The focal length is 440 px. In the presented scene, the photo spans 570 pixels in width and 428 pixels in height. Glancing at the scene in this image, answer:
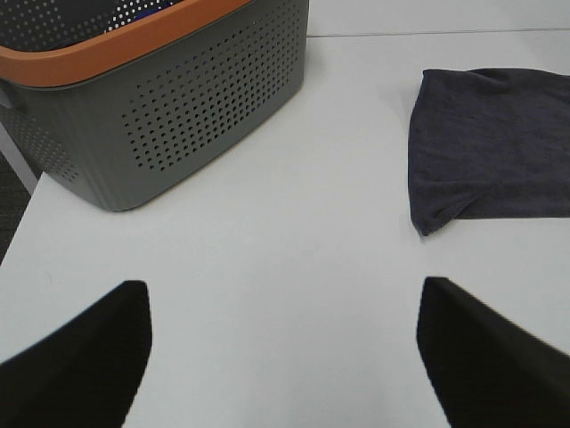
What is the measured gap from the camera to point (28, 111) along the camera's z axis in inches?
15.00

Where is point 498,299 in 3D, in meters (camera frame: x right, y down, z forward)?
(0.191, 0.093, 0.395)

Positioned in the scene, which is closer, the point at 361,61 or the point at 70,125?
the point at 70,125

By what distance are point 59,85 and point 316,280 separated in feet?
0.879

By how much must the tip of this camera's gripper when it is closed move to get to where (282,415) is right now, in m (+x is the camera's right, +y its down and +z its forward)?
(0.000, 0.135, 0.213)

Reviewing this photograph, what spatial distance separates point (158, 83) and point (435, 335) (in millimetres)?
344

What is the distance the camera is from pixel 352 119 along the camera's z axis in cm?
56.7

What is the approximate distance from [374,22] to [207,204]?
1.478 feet

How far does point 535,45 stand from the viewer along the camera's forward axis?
2.212 ft

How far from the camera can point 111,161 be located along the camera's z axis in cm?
40.8

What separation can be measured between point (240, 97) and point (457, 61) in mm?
352

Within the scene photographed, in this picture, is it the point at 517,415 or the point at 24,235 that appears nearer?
the point at 517,415

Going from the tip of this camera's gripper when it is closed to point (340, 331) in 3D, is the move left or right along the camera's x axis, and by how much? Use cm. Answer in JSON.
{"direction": "right", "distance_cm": 4.9}

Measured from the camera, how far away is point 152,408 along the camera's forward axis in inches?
13.37

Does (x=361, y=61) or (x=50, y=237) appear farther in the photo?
(x=361, y=61)

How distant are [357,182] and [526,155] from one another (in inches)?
7.95

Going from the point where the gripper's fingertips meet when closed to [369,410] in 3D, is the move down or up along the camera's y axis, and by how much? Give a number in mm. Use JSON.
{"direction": "down", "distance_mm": 132}

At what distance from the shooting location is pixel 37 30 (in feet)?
1.746

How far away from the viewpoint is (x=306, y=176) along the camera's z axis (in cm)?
50.2

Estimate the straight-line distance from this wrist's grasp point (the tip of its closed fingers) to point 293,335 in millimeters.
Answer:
269

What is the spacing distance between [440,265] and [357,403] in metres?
0.153

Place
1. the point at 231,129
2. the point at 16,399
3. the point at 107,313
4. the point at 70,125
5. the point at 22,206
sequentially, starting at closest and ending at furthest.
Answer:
the point at 16,399
the point at 107,313
the point at 70,125
the point at 231,129
the point at 22,206

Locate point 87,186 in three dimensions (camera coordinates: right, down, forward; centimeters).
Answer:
(-19.3, -0.8, 43.6)

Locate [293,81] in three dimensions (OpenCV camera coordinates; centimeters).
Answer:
(1.3, -14.8, 57.7)

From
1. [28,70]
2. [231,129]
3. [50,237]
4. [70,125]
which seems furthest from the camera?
[231,129]

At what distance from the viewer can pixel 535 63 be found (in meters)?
0.641

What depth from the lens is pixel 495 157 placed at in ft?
1.682
